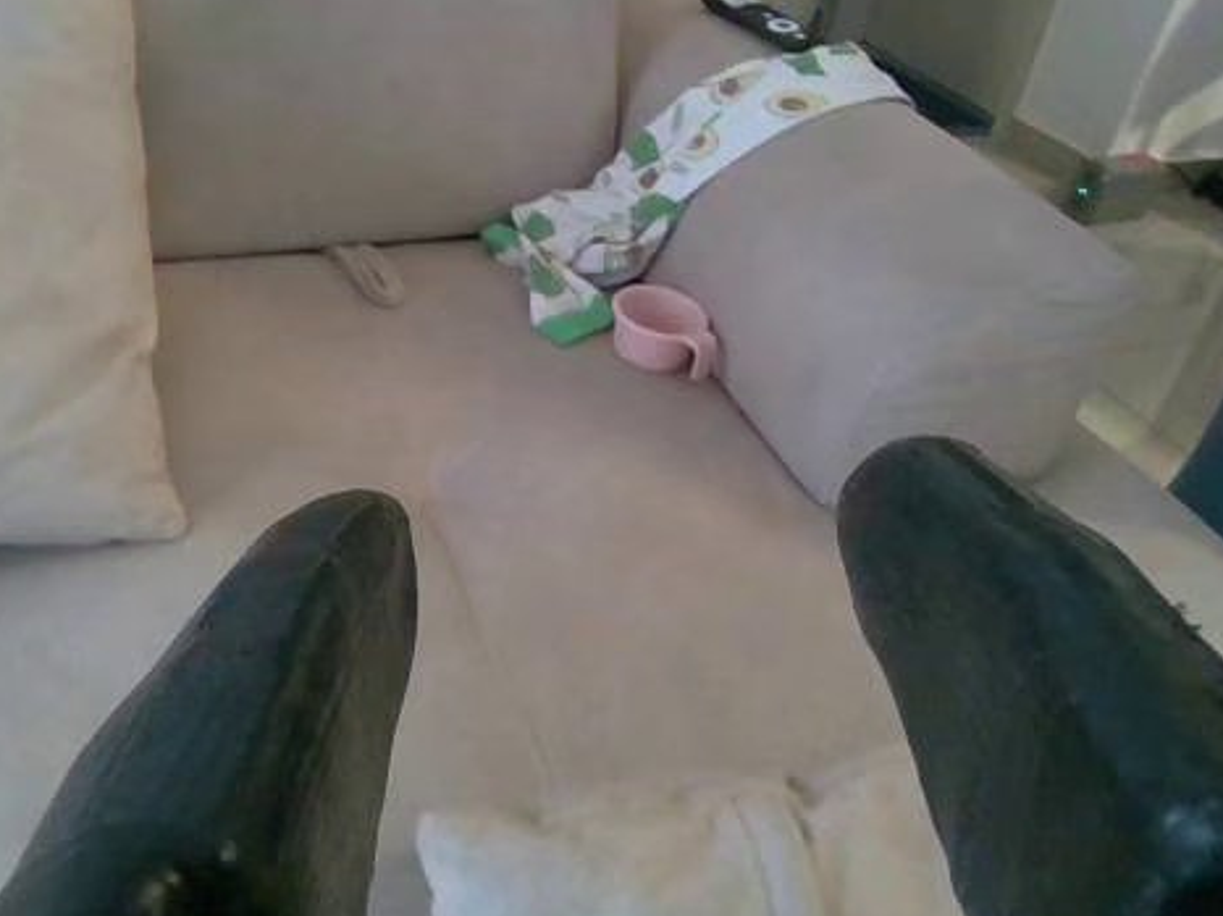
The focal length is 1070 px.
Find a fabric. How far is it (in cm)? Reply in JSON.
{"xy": [578, 242], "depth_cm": 96.5}
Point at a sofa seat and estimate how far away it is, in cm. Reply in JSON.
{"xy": [639, 602], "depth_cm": 68.6}
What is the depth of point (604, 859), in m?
0.41
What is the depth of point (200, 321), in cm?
86.9
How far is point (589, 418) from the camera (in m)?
0.83
